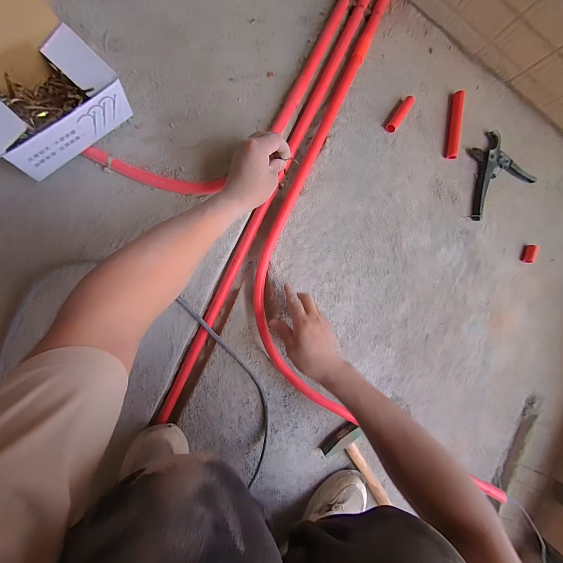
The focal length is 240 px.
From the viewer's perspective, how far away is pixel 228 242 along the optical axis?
0.46 meters

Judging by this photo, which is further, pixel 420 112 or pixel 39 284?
pixel 420 112

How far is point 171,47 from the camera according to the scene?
0.41 m

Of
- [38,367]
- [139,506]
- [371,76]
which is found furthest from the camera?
[371,76]

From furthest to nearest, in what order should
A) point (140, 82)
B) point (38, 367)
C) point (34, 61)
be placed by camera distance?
1. point (140, 82)
2. point (34, 61)
3. point (38, 367)

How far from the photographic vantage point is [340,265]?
1.630ft

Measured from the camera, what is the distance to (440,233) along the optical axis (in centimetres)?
53.3

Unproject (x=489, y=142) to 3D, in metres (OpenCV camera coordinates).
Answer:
(0.449, -0.300, 0.520)

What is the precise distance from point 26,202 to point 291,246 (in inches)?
17.42

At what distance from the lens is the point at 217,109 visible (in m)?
0.43

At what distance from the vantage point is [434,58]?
0.49 meters

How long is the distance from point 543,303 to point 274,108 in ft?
2.54

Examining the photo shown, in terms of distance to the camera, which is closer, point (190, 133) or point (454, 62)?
point (190, 133)

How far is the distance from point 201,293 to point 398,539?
40.1cm

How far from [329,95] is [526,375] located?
0.82 meters

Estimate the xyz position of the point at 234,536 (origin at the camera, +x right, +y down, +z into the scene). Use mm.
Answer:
(-26, 141, 133)

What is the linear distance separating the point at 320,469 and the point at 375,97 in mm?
786

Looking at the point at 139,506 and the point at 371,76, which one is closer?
the point at 139,506

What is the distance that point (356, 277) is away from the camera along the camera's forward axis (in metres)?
0.51

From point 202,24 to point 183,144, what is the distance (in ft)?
0.68

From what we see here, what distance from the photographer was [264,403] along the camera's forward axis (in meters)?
0.48

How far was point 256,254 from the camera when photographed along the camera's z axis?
1.625 ft

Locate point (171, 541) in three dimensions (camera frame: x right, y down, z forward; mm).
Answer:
(-56, 133, 123)
